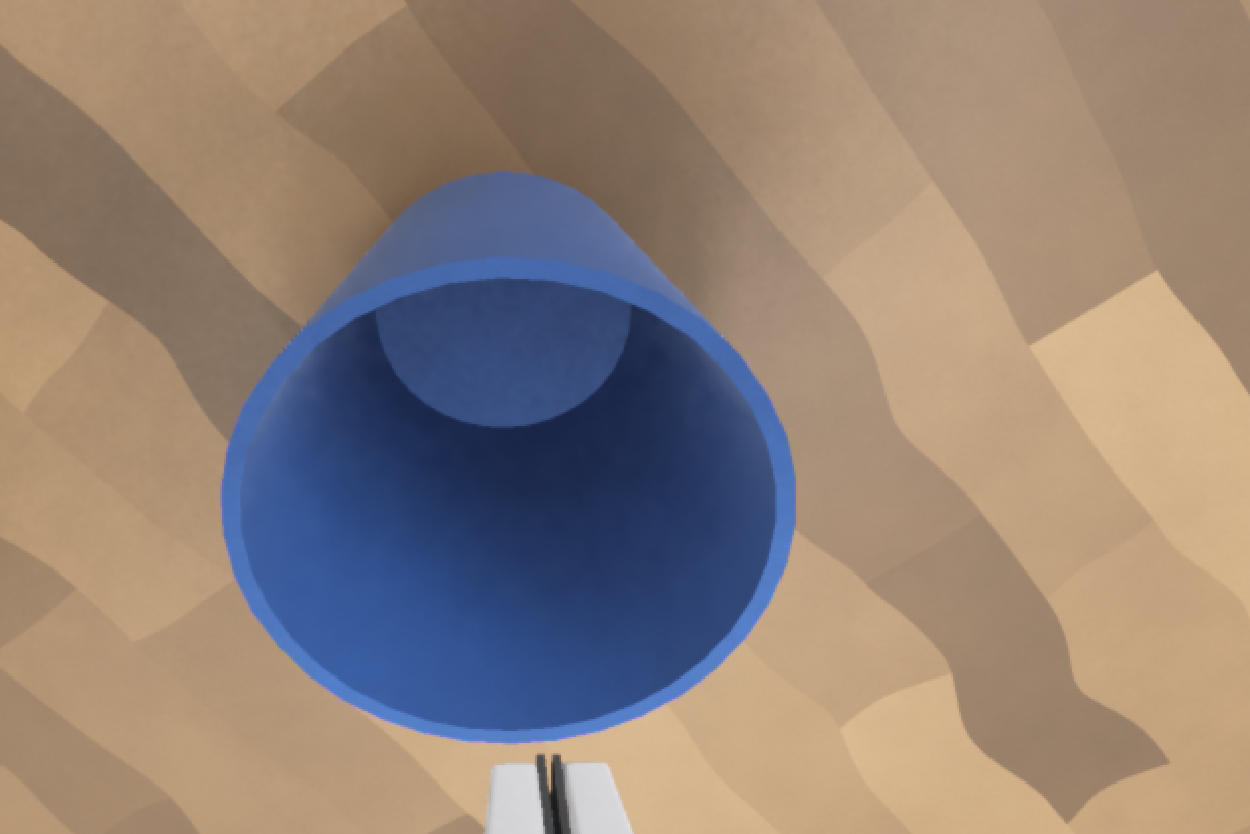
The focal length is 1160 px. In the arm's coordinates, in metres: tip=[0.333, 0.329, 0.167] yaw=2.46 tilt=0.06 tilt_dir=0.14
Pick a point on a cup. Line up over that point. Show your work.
Cup: pixel (507, 477)
Spot straight below the gripper: (519, 276)
Gap right in the picture ≈ -0.002 m
Gap up in the picture ≈ -0.040 m
Picture right, in the arm's axes = (cos(yaw), sin(yaw)) = (cos(2.46), sin(2.46)) = (-0.777, 0.630)
Picture up, in the arm's axes = (-sin(yaw), cos(yaw)) = (-0.630, -0.777)
Move = gap right × picture right + gap up × picture up = -0.002 × (-0.777, 0.630) + (-0.040) × (-0.630, -0.777) = (0.027, 0.030) m
New position = tip + move = (0.333, 0.329) + (0.027, 0.030) = (0.360, 0.359) m
Distance to move = √(0.027² + 0.030²) = 0.040 m
Lined up to begin with (within 0.02 m)? 0.040 ≥ 0.02, so no
